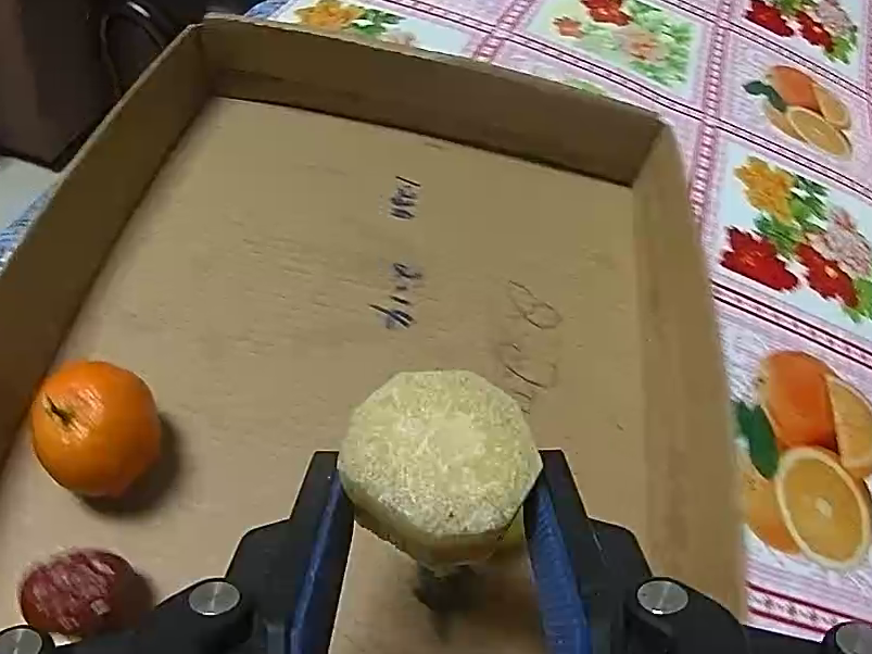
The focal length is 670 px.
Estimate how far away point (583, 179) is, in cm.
27.9
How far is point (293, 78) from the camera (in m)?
0.267
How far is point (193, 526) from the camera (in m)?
0.163
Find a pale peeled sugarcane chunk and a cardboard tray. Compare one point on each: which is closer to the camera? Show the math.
Pale peeled sugarcane chunk: pixel (440, 461), depth ~ 10.3 cm
Cardboard tray: pixel (275, 259), depth ~ 22.5 cm
Comparison: 10.3 < 22.5
Closer: pale peeled sugarcane chunk
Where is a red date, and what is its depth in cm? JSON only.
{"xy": [81, 591], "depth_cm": 13.2}
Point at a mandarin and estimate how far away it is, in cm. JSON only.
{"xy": [96, 426], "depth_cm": 14.7}
